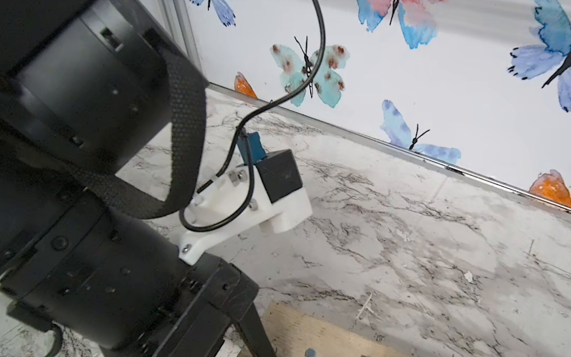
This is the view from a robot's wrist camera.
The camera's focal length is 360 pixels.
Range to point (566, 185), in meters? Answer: 0.406 m
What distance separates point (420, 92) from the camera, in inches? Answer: 19.5 in
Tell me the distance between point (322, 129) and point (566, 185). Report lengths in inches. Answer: 14.0 in
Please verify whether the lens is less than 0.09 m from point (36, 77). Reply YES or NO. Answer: NO
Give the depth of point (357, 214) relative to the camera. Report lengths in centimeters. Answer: 42.0 cm
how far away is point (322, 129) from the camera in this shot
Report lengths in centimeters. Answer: 58.7 cm
